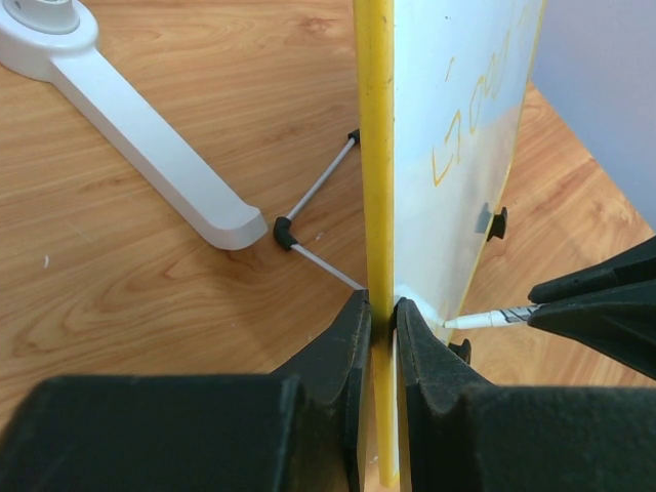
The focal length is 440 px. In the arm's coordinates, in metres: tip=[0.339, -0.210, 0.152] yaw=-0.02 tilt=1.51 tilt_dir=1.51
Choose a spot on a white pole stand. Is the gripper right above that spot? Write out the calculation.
White pole stand: pixel (38, 31)
Spot straight below the gripper: (383, 305)
Error right in the picture ≈ -0.181 m
Error up in the picture ≈ 0.179 m
Picture right, in the arm's axes = (cos(yaw), sin(yaw)) = (cos(-0.02), sin(-0.02)) = (1.000, -0.020)
Picture up, in the arm's axes = (-sin(yaw), cos(yaw)) = (0.020, 1.000)
Move = error right × picture right + error up × picture up = -0.181 × (1.000, -0.020) + 0.179 × (0.020, 1.000) = (-0.177, 0.183) m
New position = tip + move = (0.339, -0.210) + (-0.177, 0.183) = (0.162, -0.027) m
Length of the move = √((-0.177)² + 0.183²) = 0.255 m
Lined up (within 0.02 m)? 0.255 ≥ 0.02, so no
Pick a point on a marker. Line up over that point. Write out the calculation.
Marker: pixel (515, 315)
Spot straight below the gripper: (383, 305)
Error right in the picture ≈ 0.109 m
Error up in the picture ≈ 0.046 m (measured in the arm's xy plane; from this camera angle, the point appears below the landing spot)
Picture right, in the arm's axes = (cos(yaw), sin(yaw)) = (cos(-0.02), sin(-0.02)) = (1.000, -0.020)
Picture up, in the arm's axes = (-sin(yaw), cos(yaw)) = (0.020, 1.000)
Move = error right × picture right + error up × picture up = 0.109 × (1.000, -0.020) + 0.046 × (0.020, 1.000) = (0.110, 0.044) m
New position = tip + move = (0.339, -0.210) + (0.110, 0.044) = (0.449, -0.166) m
Length of the move = √(0.110² + 0.044²) = 0.118 m
Lined up already (within 0.02 m)? 0.118 ≥ 0.02, so no
